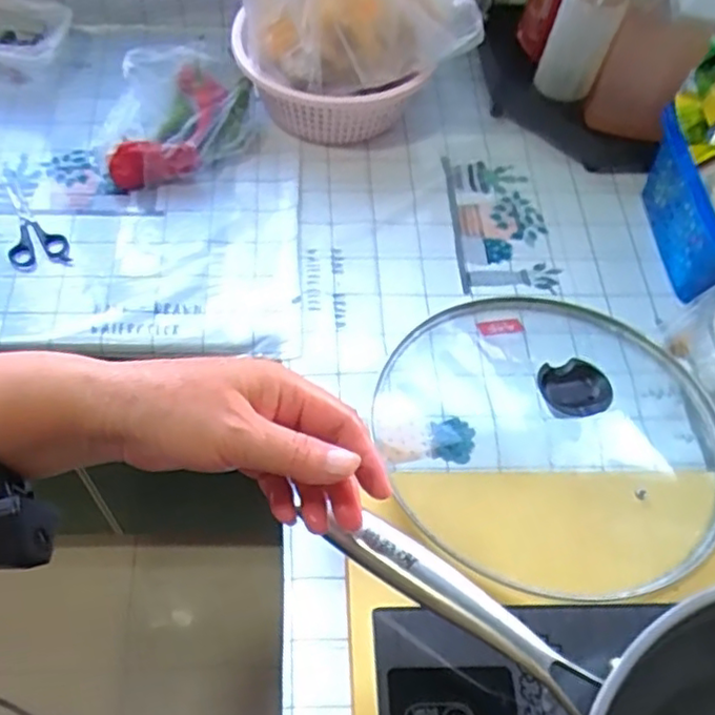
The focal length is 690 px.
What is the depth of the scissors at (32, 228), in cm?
77.1
